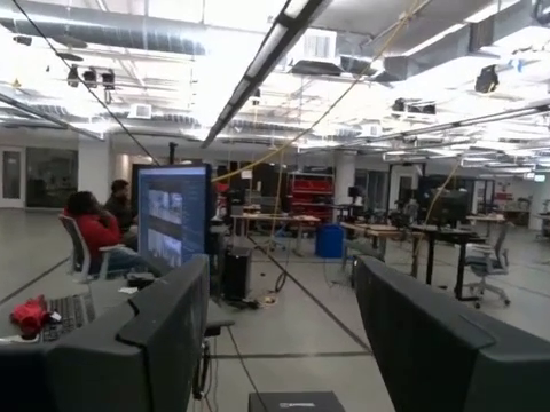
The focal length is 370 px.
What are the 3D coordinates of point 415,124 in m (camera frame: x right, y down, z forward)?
(2.010, -1.182, 5.513)

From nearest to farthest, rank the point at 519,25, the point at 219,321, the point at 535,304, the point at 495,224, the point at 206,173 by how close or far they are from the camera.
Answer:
the point at 206,173, the point at 219,321, the point at 519,25, the point at 535,304, the point at 495,224

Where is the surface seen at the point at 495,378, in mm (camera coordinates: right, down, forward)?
(32, 25, 56)

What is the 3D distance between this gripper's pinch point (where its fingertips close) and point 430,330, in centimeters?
4.7

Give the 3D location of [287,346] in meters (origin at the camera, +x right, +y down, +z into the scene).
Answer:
(0.099, 1.255, 3.324)

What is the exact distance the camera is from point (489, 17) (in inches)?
132.26

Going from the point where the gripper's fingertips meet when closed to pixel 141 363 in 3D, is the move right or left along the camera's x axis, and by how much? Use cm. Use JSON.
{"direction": "left", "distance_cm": 2.3}

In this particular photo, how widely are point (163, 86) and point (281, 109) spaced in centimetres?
165.9

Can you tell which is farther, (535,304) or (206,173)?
(535,304)

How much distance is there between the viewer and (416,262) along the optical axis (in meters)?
5.106

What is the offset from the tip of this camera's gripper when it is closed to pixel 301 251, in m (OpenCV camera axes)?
(0.429, 0.739, 6.148)

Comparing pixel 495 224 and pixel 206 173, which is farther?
pixel 495 224

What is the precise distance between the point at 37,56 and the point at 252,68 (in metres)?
2.934

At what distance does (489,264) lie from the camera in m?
5.018

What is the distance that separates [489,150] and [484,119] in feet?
2.183

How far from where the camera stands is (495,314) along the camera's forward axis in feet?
14.475

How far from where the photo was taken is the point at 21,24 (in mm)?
3118

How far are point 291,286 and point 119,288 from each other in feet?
11.791

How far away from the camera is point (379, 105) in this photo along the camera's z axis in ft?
17.603

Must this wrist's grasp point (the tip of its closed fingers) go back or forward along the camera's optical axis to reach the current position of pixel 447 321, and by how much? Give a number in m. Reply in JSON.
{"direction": "back", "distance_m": 0.040}

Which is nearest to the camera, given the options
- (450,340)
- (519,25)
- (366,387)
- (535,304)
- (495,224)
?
(450,340)

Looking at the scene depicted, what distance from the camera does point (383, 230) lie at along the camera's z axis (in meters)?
5.196

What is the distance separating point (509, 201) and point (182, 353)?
6715 millimetres

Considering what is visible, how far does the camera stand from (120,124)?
4872mm

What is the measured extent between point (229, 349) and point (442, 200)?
307.9 cm

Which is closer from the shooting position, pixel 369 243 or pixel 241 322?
pixel 241 322

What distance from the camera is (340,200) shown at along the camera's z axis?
18.757ft
